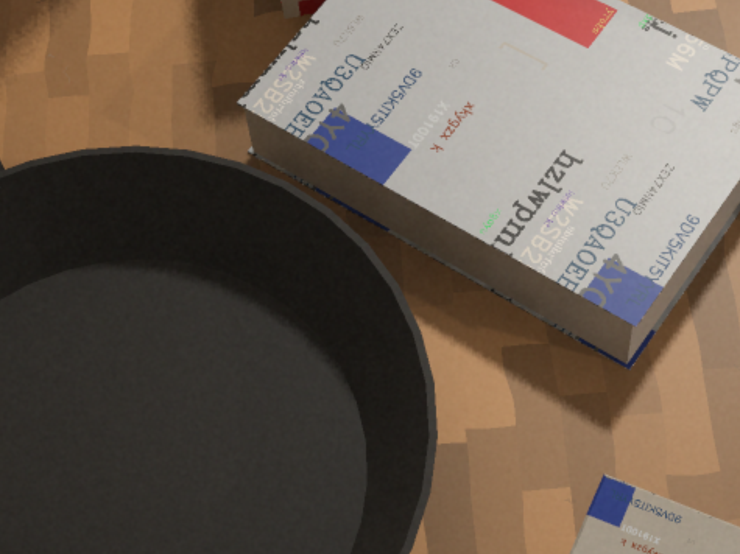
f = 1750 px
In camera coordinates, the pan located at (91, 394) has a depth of 66.9cm.
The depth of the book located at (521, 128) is 67.9cm.
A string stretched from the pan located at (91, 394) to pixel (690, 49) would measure 27.0cm.
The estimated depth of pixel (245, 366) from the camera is 67.1cm.
